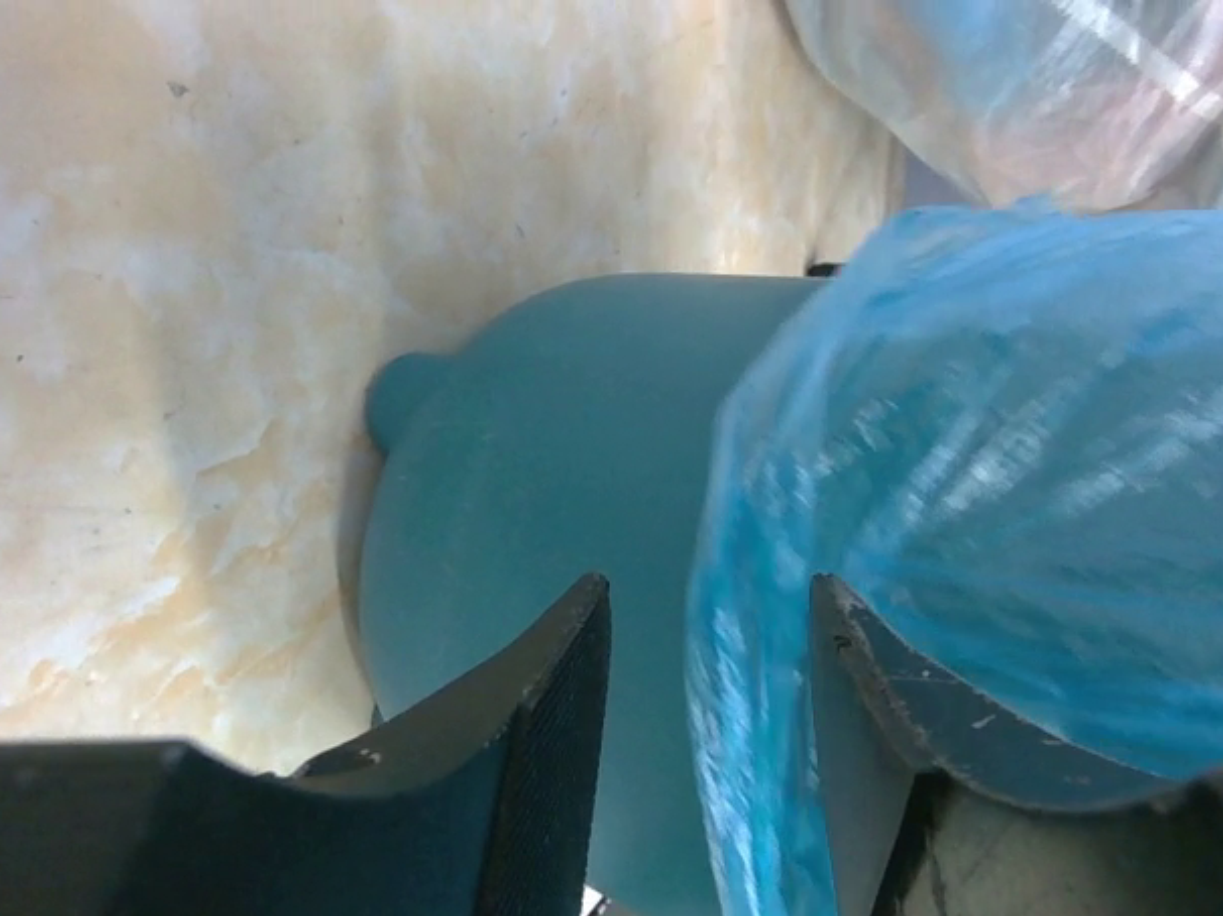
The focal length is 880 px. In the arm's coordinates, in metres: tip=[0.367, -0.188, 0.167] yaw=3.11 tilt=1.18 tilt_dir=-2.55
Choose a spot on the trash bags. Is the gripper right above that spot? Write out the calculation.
Trash bags: pixel (1131, 465)
Where the gripper would land: (158, 479)
Error right in the picture ≈ 0.034 m
Error up in the picture ≈ 0.023 m
Picture right, in the arm's axes = (cos(yaw), sin(yaw)) = (cos(3.11), sin(3.11)) = (-1.000, 0.032)
Picture up, in the arm's axes = (-sin(yaw), cos(yaw)) = (-0.032, -1.000)
Move = error right · picture right + error up · picture up = 0.034 · (-1.000, 0.032) + 0.023 · (-0.032, -1.000) = (-0.035, -0.022) m
Target = tip + move = (0.367, -0.188) + (-0.035, -0.022) = (0.332, -0.210) m
Length of the move = √((-0.035)² + (-0.022)²) = 0.041 m
Lined up (within 0.02 m)? 0.041 ≥ 0.02, so no
